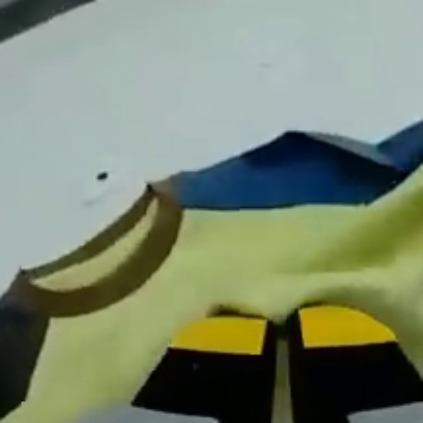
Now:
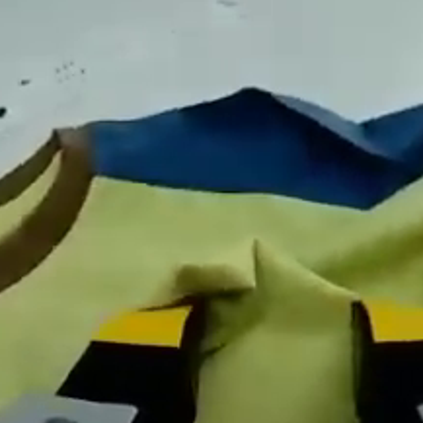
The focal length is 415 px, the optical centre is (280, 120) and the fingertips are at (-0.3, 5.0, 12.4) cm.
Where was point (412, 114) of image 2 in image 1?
[417, 128]
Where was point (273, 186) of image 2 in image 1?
[316, 198]
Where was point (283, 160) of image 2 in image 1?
[323, 179]
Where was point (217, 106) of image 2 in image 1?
[266, 149]
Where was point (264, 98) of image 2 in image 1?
[301, 137]
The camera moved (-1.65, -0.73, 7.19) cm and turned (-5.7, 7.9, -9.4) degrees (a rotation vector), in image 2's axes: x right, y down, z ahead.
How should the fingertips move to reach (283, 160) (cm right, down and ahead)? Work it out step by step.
Same point in image 1: (323, 179)
Lens distortion: small
Corrected for the turn = (323, 179) rotated by (5.7, -7.9, 9.4) degrees = (259, 139)
Shift in x = 259 − 283 = -24 px
Pixels from centre = 259 − 280 = -21 px
Depth = (focal length × move right − pixels from centre × move ahead) / shift = (415 × (-1.65) − (-21) × 7.19) / (-24) = (-684.75 − (-150.99)) / (-24) = -533.76 / (-24) = 22.2 cm
Right of the camera = (x − centre x) × depth / focal length = (283 − 280) × 22.2 / 415 = 0.2 cm
Down from the camera = (y − centre y) × depth / focal length = (160 − 120) × 22.2 / 415 = 2.1 cm
From the fingertips = (right, down, depth) − fingertips = (0.2, 2.1, 22.2) − (-0.3, 5.0, 12.4) = (0.5, -2.9, 9.8) cm
Between the fingers? no
